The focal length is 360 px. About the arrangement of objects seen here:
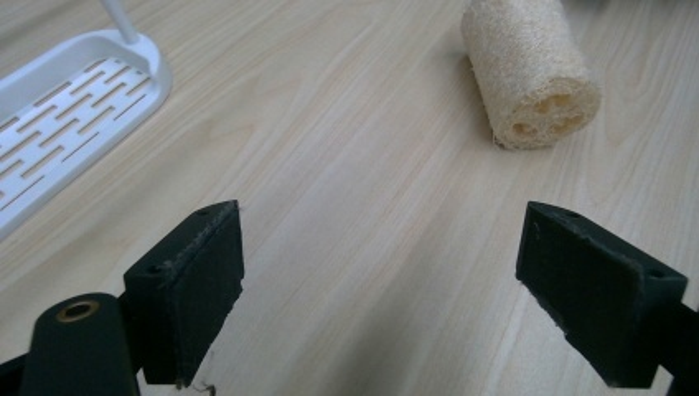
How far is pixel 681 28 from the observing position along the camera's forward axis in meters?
0.241

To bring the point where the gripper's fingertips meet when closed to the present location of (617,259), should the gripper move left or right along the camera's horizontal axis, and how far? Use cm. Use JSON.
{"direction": "right", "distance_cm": 4.1}

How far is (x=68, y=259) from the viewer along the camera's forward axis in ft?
0.504

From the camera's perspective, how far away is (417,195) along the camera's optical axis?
6.82 inches

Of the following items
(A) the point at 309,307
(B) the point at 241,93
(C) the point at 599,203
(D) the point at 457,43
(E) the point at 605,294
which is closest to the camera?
(E) the point at 605,294

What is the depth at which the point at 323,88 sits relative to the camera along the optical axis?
20.7 centimetres

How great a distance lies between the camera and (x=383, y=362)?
5.41 inches

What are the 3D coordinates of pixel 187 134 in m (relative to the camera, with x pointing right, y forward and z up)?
(-0.086, 0.188, 0.034)

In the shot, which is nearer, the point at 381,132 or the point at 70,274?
the point at 70,274

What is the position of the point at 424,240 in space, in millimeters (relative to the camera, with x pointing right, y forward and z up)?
(34, 162, -19)

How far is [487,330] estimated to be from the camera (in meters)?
0.144

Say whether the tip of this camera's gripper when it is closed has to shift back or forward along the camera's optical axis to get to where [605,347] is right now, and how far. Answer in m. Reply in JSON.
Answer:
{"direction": "back", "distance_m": 0.043}

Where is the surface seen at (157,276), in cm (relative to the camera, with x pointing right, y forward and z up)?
(-3.4, 6.3, -1.4)

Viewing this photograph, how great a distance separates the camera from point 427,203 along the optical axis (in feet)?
0.561

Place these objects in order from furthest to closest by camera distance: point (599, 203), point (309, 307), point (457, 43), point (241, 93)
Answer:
point (457, 43) → point (241, 93) → point (599, 203) → point (309, 307)

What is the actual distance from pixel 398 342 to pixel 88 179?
6.46 inches

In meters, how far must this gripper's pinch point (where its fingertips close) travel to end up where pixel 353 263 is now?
0.048

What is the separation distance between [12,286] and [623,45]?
357 mm

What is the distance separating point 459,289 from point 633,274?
91 mm

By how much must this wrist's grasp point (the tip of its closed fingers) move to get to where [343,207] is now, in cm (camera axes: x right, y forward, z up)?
(-1.2, 5.6, 0.3)

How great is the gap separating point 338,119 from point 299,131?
23 mm

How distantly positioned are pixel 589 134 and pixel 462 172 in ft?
0.259

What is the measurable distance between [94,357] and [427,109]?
18.4cm

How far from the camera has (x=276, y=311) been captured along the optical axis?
146 mm

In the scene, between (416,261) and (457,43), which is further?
(457,43)

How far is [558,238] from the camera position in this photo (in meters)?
0.082

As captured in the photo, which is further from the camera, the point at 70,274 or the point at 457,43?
the point at 457,43
